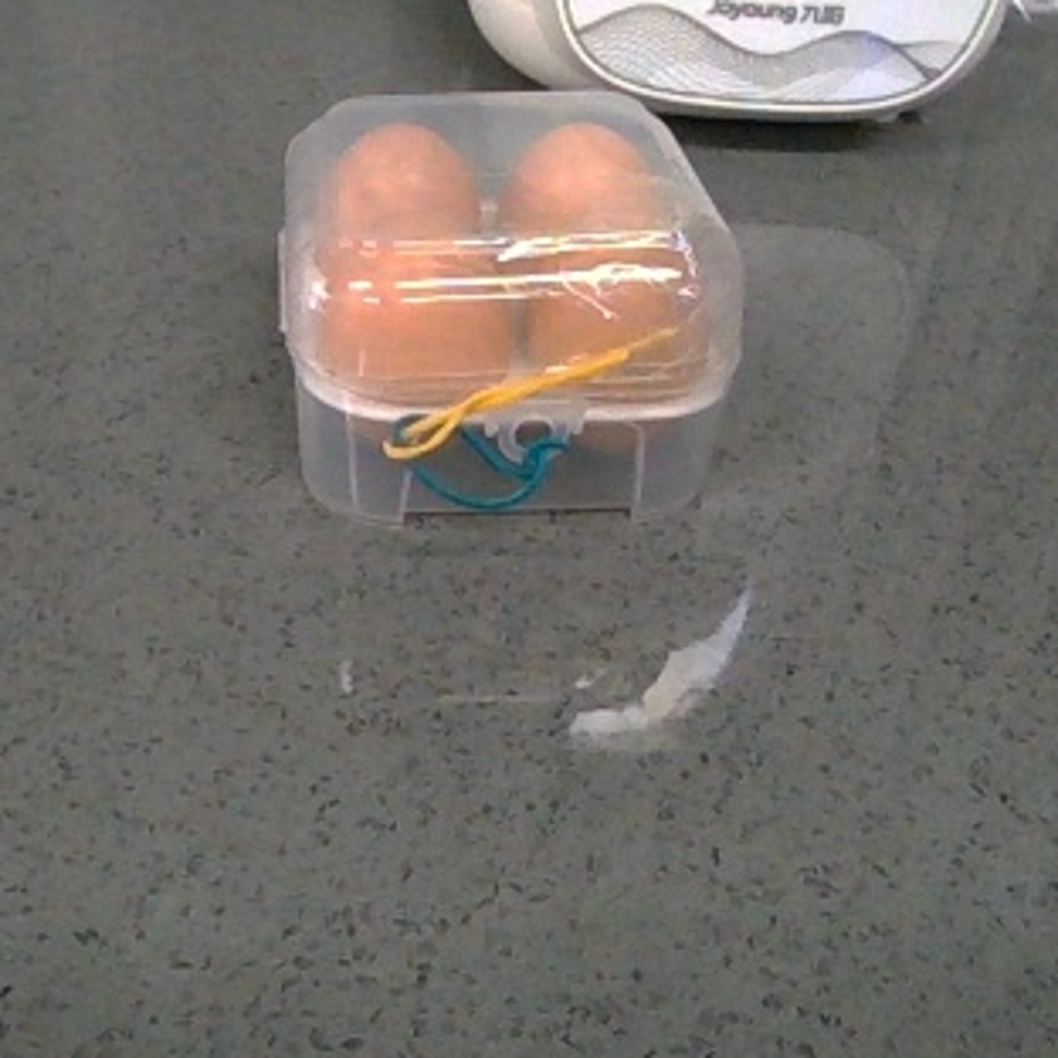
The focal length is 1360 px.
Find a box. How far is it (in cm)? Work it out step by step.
Location: (510, 266)
Edge pixels: (282, 310), (740, 301)
Span in pixels = sqrt((740 - 282)^2 + (310 - 301)^2) = 458 px
True span ≈ 9.9 cm
Distance from the camera = focal length * true span / span in pixels = 1360 * 9.9 / 458 = 29.4 cm
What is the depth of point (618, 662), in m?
0.270
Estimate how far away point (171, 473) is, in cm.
31.5
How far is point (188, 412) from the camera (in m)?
0.337
